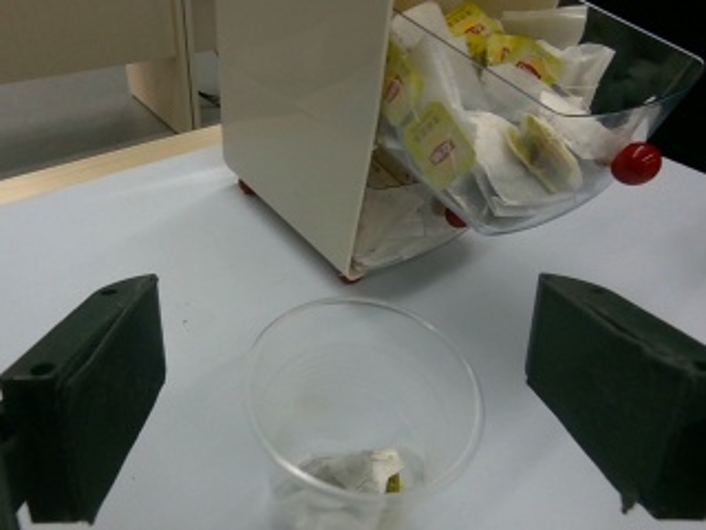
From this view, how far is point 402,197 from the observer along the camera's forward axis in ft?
0.877

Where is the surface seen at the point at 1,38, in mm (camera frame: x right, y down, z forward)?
(-931, -600, 1170)

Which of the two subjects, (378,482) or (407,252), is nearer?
(378,482)

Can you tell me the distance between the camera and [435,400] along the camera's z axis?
16.8 centimetres

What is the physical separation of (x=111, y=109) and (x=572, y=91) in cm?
206.5

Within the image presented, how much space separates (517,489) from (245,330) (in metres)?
0.154

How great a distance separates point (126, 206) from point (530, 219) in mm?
272

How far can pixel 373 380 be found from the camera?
177 millimetres

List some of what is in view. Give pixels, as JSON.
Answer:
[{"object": "clear plastic cup", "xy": [365, 411]}]

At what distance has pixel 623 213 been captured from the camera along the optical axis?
1.379ft

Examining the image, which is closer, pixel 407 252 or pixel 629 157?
pixel 629 157

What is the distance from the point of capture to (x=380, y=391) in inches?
7.04

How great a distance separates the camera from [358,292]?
29.9 centimetres

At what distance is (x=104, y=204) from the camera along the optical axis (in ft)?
1.094

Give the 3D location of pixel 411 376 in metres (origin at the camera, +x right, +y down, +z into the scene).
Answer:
(0.020, 0.039, 0.169)

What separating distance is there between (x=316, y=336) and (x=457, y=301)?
162 mm

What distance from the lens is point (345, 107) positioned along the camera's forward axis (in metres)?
0.234

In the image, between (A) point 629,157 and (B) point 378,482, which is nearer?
(B) point 378,482
